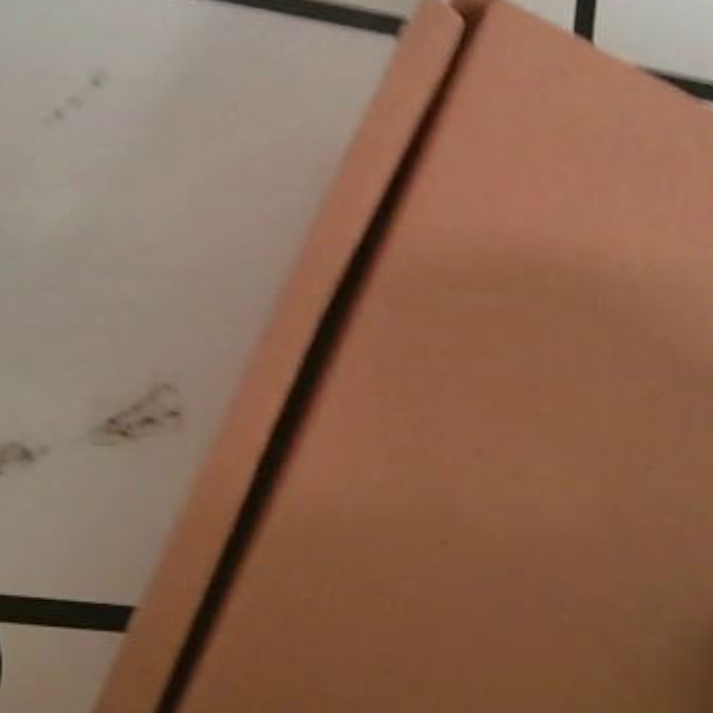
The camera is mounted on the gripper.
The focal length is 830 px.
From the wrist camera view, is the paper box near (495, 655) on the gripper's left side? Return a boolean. false
